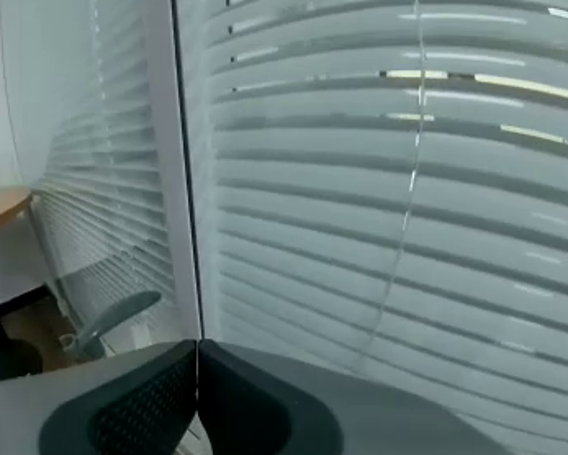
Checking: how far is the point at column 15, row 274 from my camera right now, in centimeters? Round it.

70 cm

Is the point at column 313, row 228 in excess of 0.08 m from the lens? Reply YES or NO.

YES

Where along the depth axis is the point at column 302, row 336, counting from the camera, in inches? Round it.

8 in

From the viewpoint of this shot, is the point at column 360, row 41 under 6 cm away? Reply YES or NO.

NO

